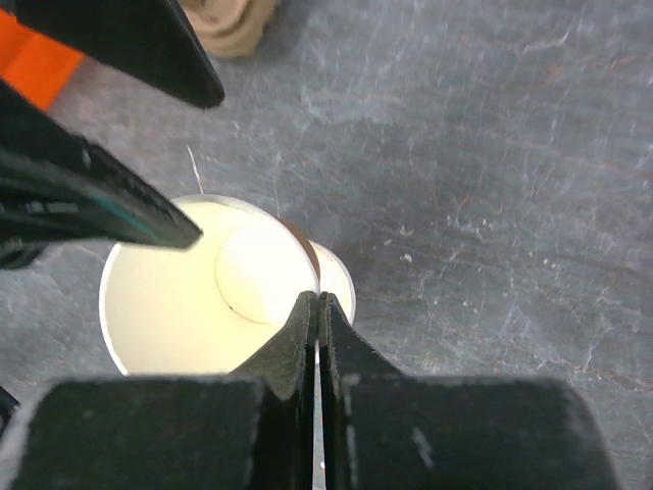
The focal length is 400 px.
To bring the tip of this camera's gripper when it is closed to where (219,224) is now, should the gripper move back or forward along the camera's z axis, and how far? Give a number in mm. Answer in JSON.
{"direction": "forward", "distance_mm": 38}

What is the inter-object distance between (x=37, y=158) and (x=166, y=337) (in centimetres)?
12.0

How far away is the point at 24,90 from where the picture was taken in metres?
0.433

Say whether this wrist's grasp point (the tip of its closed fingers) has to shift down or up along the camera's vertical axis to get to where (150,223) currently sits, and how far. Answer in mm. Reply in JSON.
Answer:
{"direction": "up", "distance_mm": 27}

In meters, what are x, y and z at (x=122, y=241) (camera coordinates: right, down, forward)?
(-0.061, -0.001, 0.121)

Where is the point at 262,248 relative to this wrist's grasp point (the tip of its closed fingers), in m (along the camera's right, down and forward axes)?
(-0.031, -0.019, 0.064)

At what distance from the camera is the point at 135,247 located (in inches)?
6.28

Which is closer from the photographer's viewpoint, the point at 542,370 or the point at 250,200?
the point at 542,370

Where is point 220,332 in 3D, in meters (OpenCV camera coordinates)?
(-0.055, 0.046, 0.212)

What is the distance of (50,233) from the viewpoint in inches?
4.38

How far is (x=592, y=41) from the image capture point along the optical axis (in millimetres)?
355

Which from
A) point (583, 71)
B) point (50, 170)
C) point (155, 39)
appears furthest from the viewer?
point (583, 71)

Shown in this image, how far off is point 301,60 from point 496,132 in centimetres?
20.5

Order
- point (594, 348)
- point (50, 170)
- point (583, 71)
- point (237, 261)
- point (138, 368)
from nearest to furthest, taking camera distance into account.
point (50, 170)
point (138, 368)
point (237, 261)
point (594, 348)
point (583, 71)

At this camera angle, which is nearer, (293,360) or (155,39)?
(293,360)

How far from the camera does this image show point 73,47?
0.437 feet

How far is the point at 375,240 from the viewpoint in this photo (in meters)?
0.374

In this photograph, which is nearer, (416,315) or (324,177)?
(416,315)

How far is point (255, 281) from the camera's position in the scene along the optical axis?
223 millimetres

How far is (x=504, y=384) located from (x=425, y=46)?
1.359ft

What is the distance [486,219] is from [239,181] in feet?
0.791

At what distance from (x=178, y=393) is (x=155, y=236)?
0.092 m

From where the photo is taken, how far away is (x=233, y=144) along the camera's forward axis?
1.354 ft

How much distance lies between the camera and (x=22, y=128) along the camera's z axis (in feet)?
0.239

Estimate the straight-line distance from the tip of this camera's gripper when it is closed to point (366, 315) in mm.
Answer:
227

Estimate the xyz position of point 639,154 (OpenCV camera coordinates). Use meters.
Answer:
(0.270, -0.078, 0.338)

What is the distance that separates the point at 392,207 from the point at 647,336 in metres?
0.234
